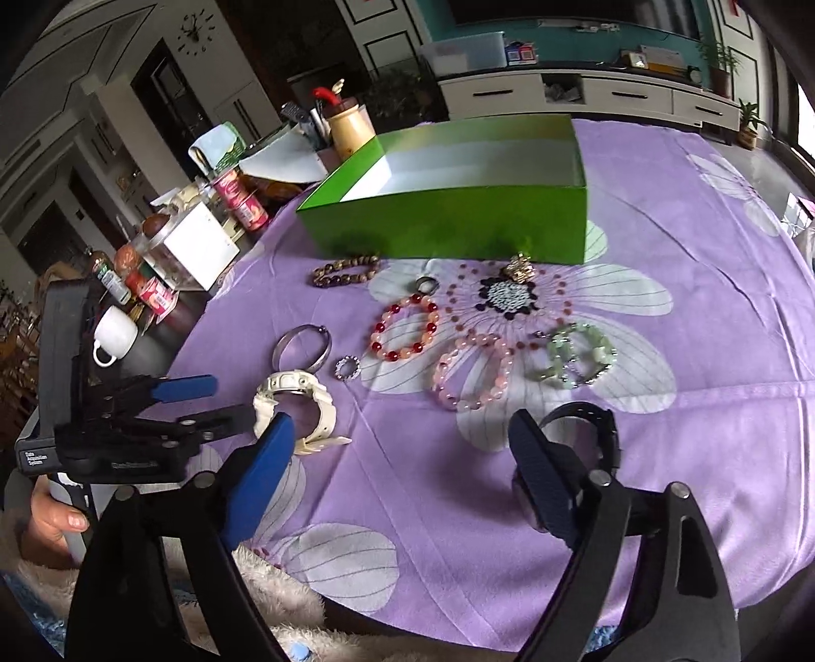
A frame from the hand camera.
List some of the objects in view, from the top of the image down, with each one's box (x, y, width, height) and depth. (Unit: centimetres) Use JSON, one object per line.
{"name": "green box", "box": [298, 115, 289, 149], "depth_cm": 19.9}
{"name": "gold brooch", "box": [503, 253, 32, 31], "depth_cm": 23.3}
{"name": "brown bead bracelet", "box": [312, 256, 68, 32], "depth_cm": 32.3}
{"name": "silver ring", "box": [415, 276, 25, 20], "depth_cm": 26.9}
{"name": "red bead bracelet", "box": [370, 293, 70, 69], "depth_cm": 24.0}
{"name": "pink bead bracelet", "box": [432, 333, 81, 79], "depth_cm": 20.7}
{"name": "white wristwatch", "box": [253, 370, 98, 85], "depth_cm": 20.7}
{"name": "black wristwatch", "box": [509, 402, 112, 146], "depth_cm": 8.0}

